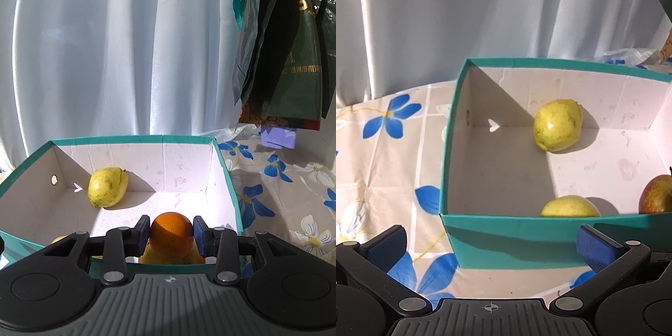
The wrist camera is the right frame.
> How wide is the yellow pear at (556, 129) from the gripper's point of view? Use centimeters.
I'd say 6.1 centimeters.
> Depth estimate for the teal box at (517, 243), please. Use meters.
0.188 meters or so.
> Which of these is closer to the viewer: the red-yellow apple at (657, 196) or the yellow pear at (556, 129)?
Should be the red-yellow apple.
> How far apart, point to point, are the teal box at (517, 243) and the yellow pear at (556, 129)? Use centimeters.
Approximately 16.0 centimeters.
